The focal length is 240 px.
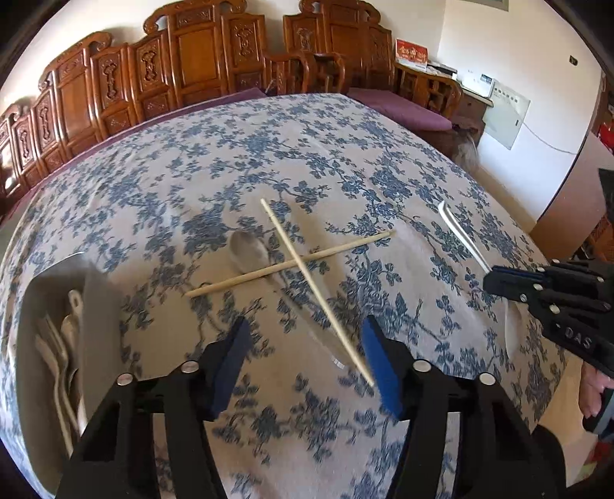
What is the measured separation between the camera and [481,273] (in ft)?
0.671

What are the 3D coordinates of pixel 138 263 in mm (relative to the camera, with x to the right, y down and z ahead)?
(-169, 2, 193)

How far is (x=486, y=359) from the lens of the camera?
0.490 ft

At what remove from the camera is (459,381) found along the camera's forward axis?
0.062 meters

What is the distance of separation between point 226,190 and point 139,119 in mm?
1094

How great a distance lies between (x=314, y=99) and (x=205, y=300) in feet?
1.870

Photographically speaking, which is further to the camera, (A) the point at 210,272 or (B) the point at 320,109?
(B) the point at 320,109

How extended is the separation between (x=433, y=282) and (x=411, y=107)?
3.581 feet

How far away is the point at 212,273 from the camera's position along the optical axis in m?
0.192

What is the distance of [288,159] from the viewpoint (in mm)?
306

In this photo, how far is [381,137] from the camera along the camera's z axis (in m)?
0.378

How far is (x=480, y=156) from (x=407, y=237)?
1720mm

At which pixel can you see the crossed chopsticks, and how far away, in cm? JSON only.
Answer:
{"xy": [301, 261], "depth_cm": 19.4}

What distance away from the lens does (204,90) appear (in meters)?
0.852

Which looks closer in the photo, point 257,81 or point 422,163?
point 422,163

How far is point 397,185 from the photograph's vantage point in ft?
0.928

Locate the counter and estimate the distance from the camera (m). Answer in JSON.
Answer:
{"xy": [269, 154], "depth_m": 0.309}

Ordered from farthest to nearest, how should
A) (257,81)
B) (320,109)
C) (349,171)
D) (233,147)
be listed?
1. (257,81)
2. (320,109)
3. (233,147)
4. (349,171)

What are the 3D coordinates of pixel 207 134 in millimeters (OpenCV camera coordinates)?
(-186, -236, 366)
